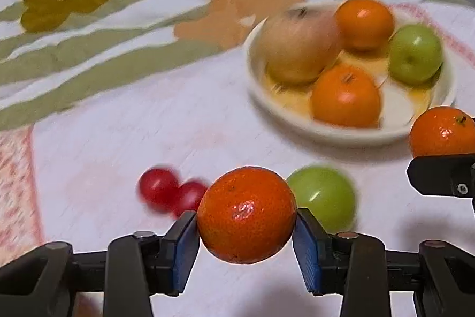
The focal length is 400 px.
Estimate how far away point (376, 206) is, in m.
0.276
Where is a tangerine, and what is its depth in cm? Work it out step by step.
Pixel: (246, 212)
Edge pixels: (197, 215), (295, 215)
Size in the image = 295 - 197 = 98 px
Physical size ≈ 3.5 cm
Depth = focal length * physical size / size in the image = 400 * 3.5 / 98 = 14.3 cm
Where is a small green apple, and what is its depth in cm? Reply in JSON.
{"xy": [415, 46], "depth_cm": 32.3}
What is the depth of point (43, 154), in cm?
33.4
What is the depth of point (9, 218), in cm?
28.8
